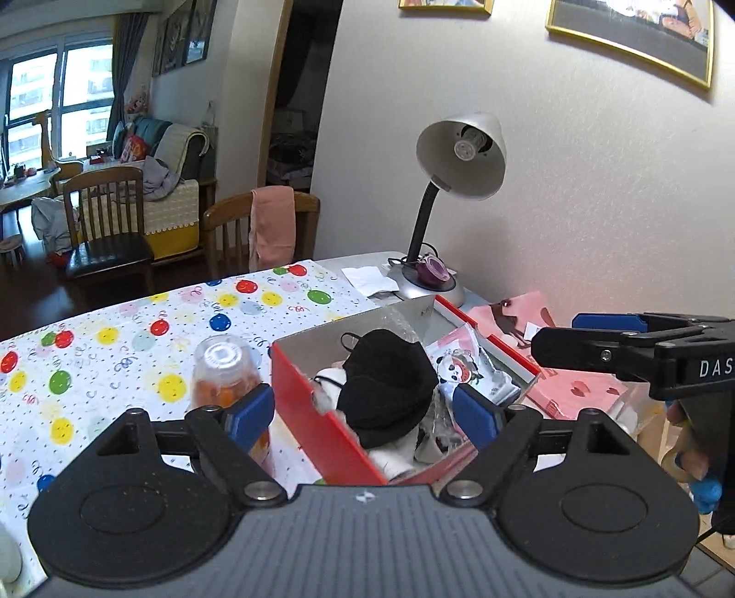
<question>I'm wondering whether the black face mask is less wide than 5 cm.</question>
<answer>no</answer>
